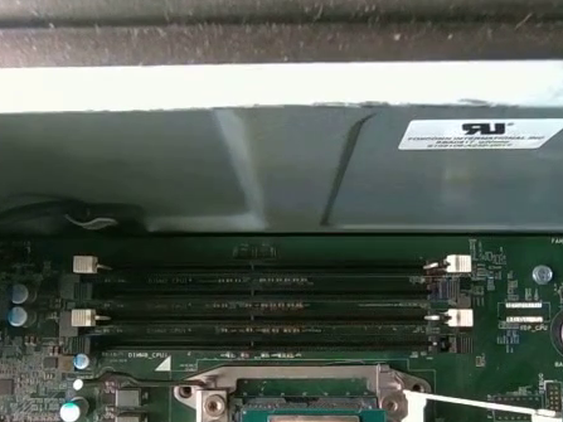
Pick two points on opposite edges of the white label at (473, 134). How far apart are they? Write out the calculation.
True size ~ 3.0 cm
Edge pixels: (404, 134), (556, 134)
Apparent size = 556 - 404 = 152 px
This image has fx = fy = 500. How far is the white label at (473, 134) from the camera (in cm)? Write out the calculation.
Depth = focal length * true size / apparent size = 500 * 3.0 / 152 = 9.9 cm
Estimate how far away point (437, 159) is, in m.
0.12
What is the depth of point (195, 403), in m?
0.20
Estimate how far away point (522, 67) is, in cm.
5.7
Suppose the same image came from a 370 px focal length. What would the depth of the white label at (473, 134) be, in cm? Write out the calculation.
Depth = focal length * true size / apparent size = 370 * 3.0 / 152 = 7.3 cm
